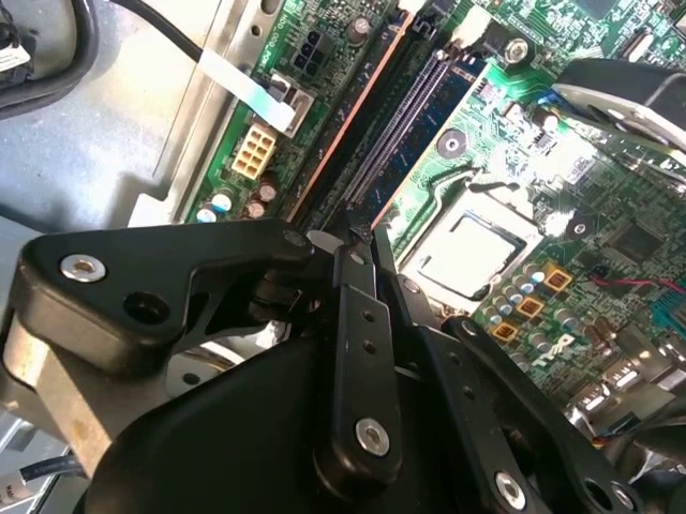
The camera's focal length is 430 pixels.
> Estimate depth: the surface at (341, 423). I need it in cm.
6.2
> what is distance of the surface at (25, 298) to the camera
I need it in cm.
6.4
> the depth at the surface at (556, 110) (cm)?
15.4
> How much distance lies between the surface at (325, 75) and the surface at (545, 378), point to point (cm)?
20.4
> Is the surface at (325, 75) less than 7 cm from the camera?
Nope
